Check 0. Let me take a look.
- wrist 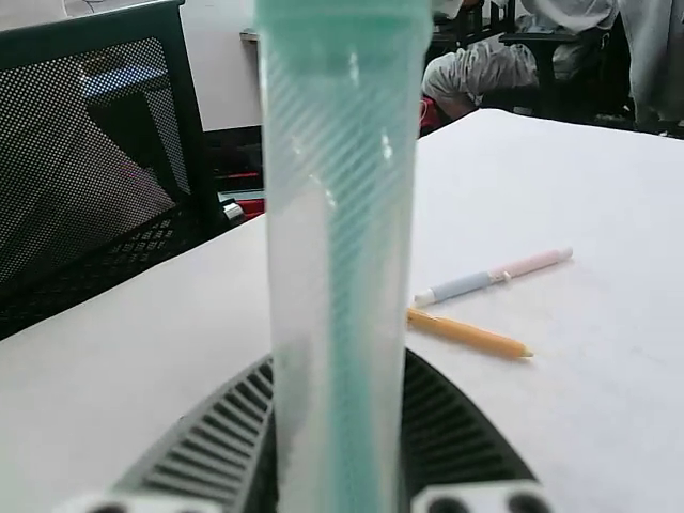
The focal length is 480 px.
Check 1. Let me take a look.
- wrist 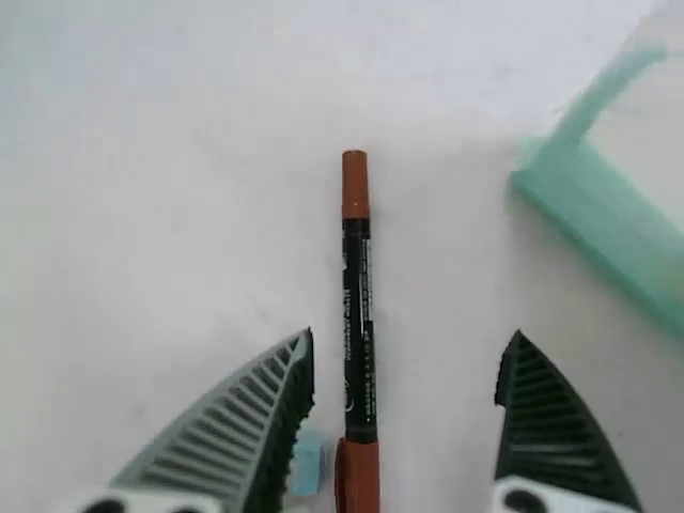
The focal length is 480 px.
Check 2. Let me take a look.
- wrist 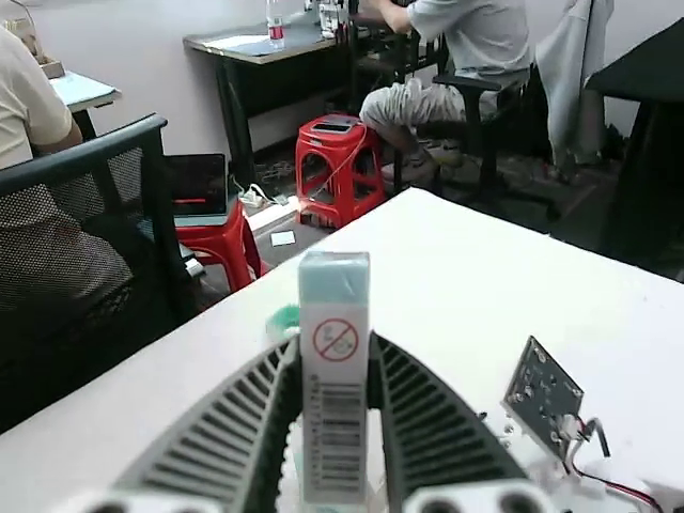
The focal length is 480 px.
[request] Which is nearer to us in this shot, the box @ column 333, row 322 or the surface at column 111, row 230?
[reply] The box @ column 333, row 322
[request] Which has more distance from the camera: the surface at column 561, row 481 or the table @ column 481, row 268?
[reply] The table @ column 481, row 268
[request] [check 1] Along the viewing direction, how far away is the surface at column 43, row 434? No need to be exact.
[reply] About 202 mm
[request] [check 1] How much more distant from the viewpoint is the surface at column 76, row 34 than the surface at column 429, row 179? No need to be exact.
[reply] About 44 mm
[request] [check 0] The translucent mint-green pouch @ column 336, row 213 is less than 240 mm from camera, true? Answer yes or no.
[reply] Yes
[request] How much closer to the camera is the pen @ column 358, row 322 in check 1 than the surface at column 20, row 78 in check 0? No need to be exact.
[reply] 444 mm
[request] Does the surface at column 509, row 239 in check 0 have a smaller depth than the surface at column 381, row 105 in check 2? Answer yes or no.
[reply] Yes
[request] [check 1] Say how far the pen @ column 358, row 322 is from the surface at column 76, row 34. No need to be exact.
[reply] About 193 mm
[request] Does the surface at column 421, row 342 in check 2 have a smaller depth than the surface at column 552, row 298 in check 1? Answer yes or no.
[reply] No
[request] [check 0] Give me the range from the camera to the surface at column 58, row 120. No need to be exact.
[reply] About 664 mm
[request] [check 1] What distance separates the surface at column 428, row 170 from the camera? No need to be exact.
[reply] About 186 mm
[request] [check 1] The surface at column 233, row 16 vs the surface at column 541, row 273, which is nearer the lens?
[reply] The surface at column 541, row 273
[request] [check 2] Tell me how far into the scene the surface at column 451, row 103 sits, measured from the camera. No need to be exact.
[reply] About 1977 mm
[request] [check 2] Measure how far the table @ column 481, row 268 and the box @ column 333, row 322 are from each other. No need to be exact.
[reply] About 612 mm
